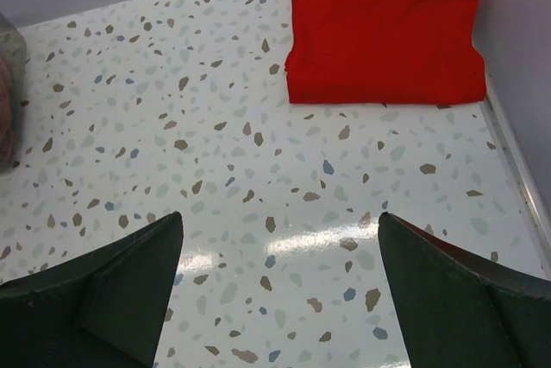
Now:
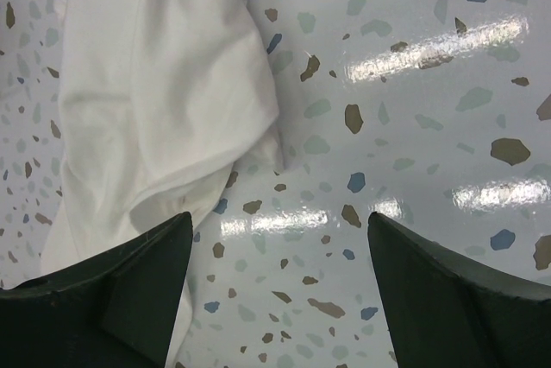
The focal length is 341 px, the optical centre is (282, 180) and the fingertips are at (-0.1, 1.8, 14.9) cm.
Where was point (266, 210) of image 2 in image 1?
[210, 281]
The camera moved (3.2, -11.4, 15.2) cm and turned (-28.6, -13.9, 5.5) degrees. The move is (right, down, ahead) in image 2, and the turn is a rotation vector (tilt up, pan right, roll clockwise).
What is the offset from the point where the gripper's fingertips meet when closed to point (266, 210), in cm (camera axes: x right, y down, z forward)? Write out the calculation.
Same point in image 1: (210, 281)
Lens distortion: small
With the camera's turn undone = (210, 281) rotated by (28.6, 13.9, -5.5) degrees = (297, 108)
Shift in y = 108 - 210 = -102 px
Pixels from centre = 108 - 180 = -72 px
Depth = (focal length * move down - pixels from centre * move ahead) / shift = (341 * (-11.4) - (-72) * 15.2) / (-102) = (-3887.4 - (-1094.4)) / (-102) = -2793 / (-102) = 27.4 cm
Right of the camera = (x - centre x) * depth / focal length = (266 - 282) * 27.4 / 341 = -1.3 cm
Down from the camera = (y - centre y) * depth / focal length = (210 - 180) * 27.4 / 341 = 2.4 cm
From the fingertips = (right, down, depth) - fingertips = (-1.3, 2.4, 27.4) - (-0.1, 1.8, 14.9) = (-1.2, 0.6, 12.5) cm
Between the fingers? no
